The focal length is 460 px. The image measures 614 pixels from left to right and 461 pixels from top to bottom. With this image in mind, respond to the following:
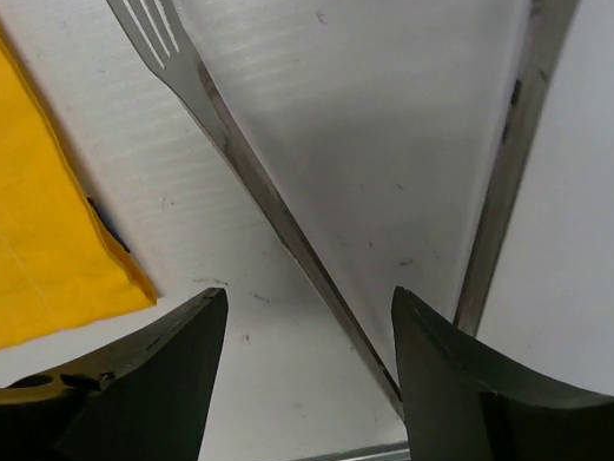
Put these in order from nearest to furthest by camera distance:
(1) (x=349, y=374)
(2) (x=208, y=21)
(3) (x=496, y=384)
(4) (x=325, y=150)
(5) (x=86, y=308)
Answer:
1. (3) (x=496, y=384)
2. (2) (x=208, y=21)
3. (4) (x=325, y=150)
4. (5) (x=86, y=308)
5. (1) (x=349, y=374)

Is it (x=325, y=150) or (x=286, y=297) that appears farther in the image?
(x=286, y=297)

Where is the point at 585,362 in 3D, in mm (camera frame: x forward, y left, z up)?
(232, -147, -69)

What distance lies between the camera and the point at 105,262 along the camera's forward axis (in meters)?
0.18

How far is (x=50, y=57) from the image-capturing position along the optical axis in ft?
0.50

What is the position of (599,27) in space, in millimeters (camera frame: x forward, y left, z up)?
(147, -95, 66)

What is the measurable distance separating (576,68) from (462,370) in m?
0.13

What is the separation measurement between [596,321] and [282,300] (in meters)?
0.15

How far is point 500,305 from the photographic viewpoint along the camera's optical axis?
21.0 centimetres

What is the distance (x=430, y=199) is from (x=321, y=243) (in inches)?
1.87

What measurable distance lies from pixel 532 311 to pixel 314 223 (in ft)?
0.38

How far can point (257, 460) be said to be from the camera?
0.27 meters

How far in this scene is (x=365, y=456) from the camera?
27.4 centimetres

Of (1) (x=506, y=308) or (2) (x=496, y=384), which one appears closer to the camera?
(2) (x=496, y=384)

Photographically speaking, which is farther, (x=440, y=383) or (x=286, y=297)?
(x=286, y=297)

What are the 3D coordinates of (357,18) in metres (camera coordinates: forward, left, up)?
(0.146, -0.016, 0.066)

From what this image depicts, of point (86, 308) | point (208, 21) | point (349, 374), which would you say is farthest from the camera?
point (349, 374)

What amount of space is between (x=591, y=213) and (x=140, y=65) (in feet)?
0.59

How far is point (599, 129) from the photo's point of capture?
0.541 ft

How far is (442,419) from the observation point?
0.08m

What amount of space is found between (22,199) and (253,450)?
186mm

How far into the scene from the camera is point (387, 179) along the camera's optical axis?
17.6 centimetres

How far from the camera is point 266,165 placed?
0.17 meters
